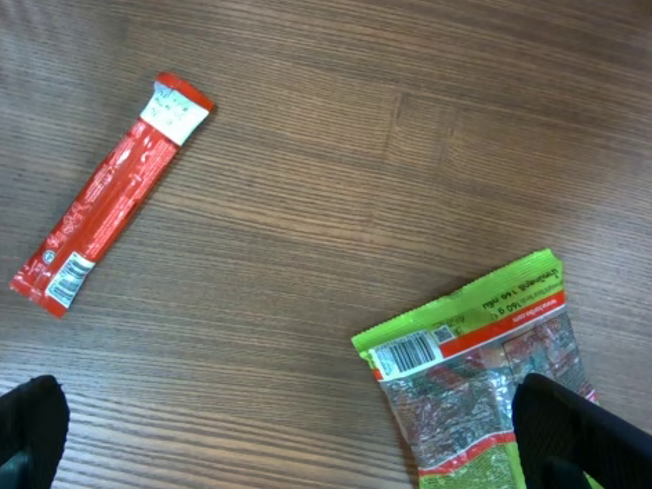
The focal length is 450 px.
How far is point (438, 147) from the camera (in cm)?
27.7
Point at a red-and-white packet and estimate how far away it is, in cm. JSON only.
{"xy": [47, 281], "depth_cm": 25.3}
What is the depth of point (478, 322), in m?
0.28
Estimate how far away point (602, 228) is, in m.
0.30
